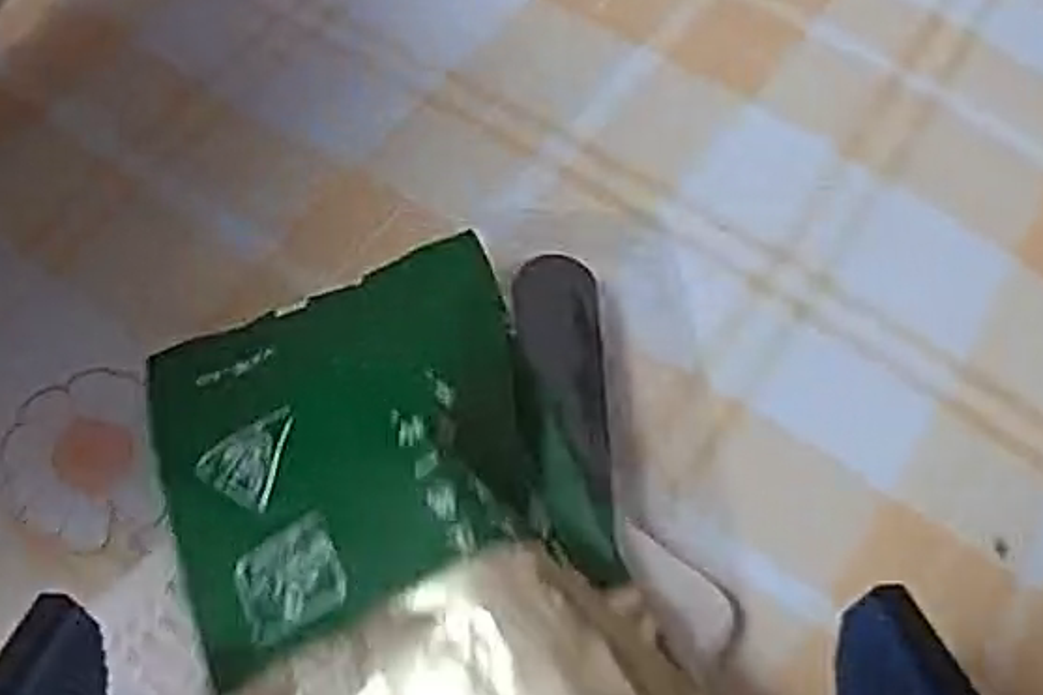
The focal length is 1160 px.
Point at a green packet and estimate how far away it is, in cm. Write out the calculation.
Location: (345, 443)
Edge pixels: (169, 512), (550, 406)
Apparent size = √((550 - 169)² + (512 - 406)²) = 395 px
Actual size ≈ 5.3 cm
Distance from the camera = focal length × actual size / apparent size = 1160 × 5.3 / 395 = 15.6 cm
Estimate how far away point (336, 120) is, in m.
0.206
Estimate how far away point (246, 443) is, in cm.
14.9
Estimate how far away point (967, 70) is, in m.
0.215
